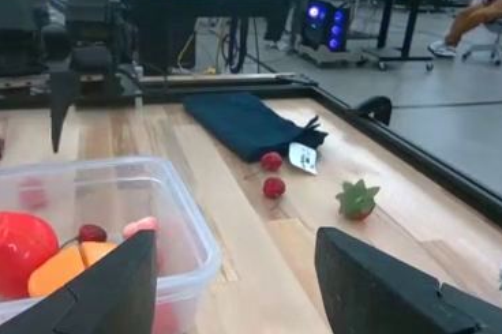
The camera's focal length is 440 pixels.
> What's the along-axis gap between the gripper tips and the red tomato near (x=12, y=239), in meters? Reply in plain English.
The axial distance from the jaws to the red tomato near (x=12, y=239) is 0.165 meters.
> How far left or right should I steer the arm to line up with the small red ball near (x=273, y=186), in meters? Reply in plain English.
To be in line with the small red ball near (x=273, y=186), the fingertips should slide 0.070 meters right.
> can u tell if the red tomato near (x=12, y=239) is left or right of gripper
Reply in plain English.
Relative to the gripper, the red tomato near (x=12, y=239) is on the left.
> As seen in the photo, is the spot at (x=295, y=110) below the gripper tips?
No.
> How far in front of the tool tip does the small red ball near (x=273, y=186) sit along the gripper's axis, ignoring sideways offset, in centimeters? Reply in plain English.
Looking down the gripper's axis, the fingertips are behind the small red ball near (x=273, y=186) by 33.0 centimeters.
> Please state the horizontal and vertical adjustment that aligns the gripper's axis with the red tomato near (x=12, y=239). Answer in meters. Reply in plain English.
Aligning the claw with the red tomato near (x=12, y=239) in the tool frame takes 0.133 meters left and 0.093 meters down.
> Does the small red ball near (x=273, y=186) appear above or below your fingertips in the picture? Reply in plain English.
In the picture, the small red ball near (x=273, y=186) is above the fingertips.
